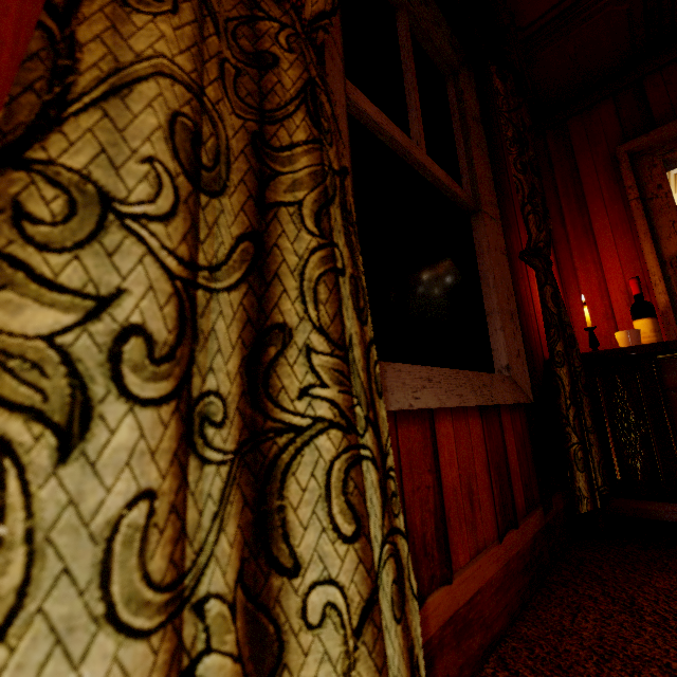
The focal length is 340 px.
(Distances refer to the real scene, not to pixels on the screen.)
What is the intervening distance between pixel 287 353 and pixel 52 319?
205 millimetres

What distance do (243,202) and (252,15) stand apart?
322mm

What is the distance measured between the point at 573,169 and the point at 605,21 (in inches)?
34.0

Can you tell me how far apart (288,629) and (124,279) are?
1.16ft

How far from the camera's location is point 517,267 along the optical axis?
173 cm

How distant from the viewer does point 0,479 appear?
20 centimetres

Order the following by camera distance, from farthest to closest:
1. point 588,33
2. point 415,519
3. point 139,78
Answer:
point 588,33 → point 415,519 → point 139,78

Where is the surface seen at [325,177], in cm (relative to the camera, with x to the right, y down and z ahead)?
(-2, -21, 45)

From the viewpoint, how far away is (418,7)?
4.46 ft

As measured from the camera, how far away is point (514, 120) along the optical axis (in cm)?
155

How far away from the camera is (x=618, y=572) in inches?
46.9

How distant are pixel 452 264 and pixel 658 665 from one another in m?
1.16

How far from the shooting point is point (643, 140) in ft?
7.44

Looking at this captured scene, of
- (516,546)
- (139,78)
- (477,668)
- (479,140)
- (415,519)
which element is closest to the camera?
(139,78)

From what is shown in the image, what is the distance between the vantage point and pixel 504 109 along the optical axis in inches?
60.6

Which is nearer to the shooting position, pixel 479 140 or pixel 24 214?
pixel 24 214

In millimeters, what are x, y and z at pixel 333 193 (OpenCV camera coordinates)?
(-7, -200, 466)

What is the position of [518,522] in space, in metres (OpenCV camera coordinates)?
(0.59, 0.60, 1.11)

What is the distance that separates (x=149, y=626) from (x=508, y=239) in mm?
1898

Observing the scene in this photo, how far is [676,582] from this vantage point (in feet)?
3.64

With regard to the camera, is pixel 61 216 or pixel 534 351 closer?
pixel 61 216

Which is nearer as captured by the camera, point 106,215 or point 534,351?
point 106,215

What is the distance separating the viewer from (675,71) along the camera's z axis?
89.9 inches
